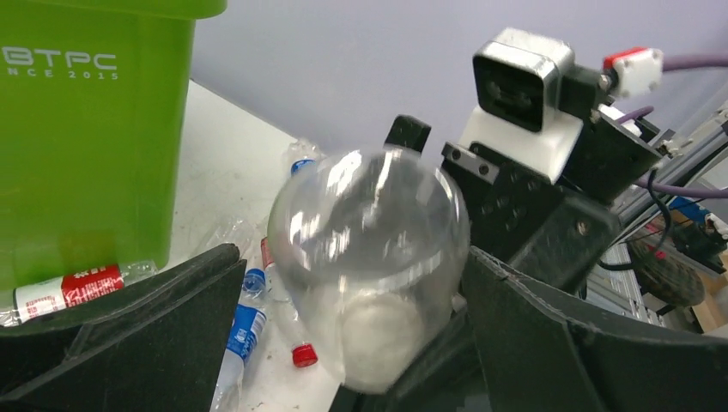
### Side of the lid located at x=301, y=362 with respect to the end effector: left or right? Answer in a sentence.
The lateral correction needed for the lid located at x=301, y=362 is to the left.

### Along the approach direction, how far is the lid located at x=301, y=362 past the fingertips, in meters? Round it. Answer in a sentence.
The axial distance from the jaws to the lid located at x=301, y=362 is 0.06 meters.

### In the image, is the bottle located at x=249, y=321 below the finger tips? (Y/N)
Y.

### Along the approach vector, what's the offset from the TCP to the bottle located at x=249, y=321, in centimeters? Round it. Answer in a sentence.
Projected onto the approach axis, the distance from the fingertips to the bottle located at x=249, y=321 comes to 8 centimeters.

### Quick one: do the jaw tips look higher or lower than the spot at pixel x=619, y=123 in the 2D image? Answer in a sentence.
The jaw tips are lower in the 2D image.

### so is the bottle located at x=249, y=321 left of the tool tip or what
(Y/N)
Y

